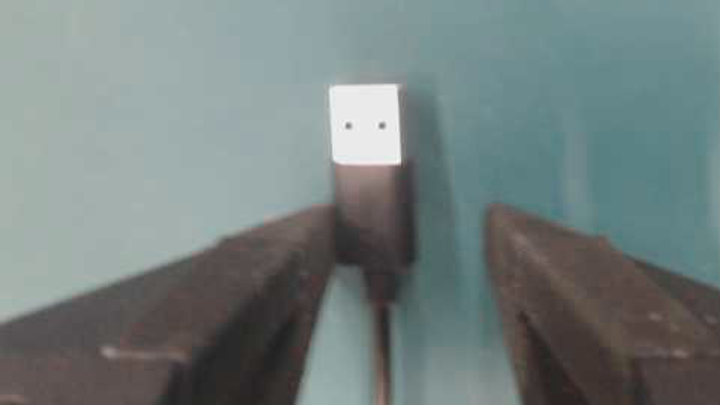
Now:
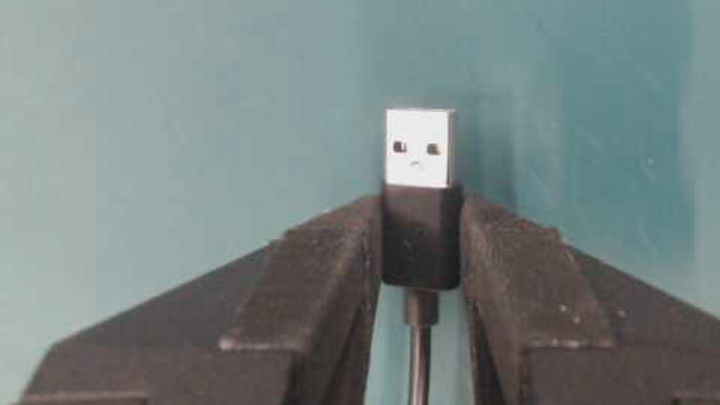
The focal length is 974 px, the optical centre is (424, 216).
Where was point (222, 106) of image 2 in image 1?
[106, 112]
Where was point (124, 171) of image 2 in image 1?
[13, 187]
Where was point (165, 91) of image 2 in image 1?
[46, 101]
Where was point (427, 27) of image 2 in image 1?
[310, 11]
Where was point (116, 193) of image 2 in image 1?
[6, 211]
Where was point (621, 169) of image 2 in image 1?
[531, 143]
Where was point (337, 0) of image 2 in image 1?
out of view
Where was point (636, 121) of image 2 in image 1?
[541, 91]
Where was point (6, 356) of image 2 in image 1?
out of view
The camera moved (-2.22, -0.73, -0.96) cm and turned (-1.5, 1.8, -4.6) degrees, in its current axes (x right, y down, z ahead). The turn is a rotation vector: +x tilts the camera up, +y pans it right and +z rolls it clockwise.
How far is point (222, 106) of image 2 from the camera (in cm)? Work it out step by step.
In image 1: (106, 112)
Lens distortion: small
Corrected for the turn = (106, 112) rotated by (1.5, -1.8, 4.6) degrees = (81, 58)
Disparity in x = 81 - 222 = -141 px
Pixels from centre = 81 - 424 = -343 px
Depth = (focal length · move right - pixels from centre · move ahead) / disparity = (974 · (-2.22) - (-343) · (-0.96)) / (-141) = (-2162.28 - 329.28) / (-141) = -2491.56 / (-141) = 17.7 cm
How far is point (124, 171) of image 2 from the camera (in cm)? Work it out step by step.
In image 1: (13, 187)
Lens distortion: small
Corrected for the turn = (13, 187) rotated by (1.5, -1.8, 4.6) degrees = (-19, 126)
Disparity in x = -19 - 124 = -143 px
Pixels from centre = -19 - 424 = -443 px
Depth = (focal length · move right - pixels from centre · move ahead) / disparity = (974 · (-2.22) - (-443) · (-0.96)) / (-143) = (-2162.28 - 425.28) / (-143) = -2587.56 / (-143) = 18.1 cm
